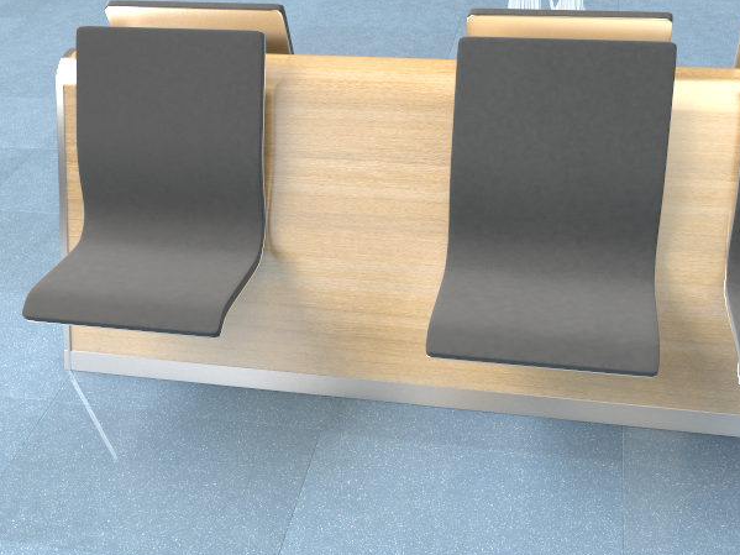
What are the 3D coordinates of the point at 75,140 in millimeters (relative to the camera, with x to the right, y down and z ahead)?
(-777, -363, 2866)

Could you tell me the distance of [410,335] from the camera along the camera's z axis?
2812 mm

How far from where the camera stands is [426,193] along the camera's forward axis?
273 centimetres

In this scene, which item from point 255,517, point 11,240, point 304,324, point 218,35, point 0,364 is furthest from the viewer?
point 11,240

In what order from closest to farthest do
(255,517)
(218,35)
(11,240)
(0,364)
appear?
(255,517)
(218,35)
(0,364)
(11,240)

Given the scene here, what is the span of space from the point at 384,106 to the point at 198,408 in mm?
917

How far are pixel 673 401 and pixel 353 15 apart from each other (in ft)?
10.7

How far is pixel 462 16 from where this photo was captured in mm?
5362

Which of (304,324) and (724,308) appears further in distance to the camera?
(304,324)

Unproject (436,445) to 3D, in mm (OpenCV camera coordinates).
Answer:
(164, 415, 2710)

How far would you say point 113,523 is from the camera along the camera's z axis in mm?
2503

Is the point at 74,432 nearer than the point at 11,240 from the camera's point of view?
Yes

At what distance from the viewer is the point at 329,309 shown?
2.84m

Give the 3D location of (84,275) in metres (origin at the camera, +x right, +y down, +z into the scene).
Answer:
(-0.70, -0.01, 2.67)

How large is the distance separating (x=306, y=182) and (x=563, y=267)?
673 mm

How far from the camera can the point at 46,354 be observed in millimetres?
3077

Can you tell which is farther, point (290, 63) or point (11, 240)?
point (11, 240)

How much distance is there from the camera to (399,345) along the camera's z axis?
2824 millimetres

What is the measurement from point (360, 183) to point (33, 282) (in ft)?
4.09

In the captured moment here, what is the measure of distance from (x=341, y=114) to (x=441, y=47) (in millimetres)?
2414

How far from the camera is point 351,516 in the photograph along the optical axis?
2.51 metres

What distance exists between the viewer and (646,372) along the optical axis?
91.3 inches

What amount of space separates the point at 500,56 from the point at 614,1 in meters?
3.15
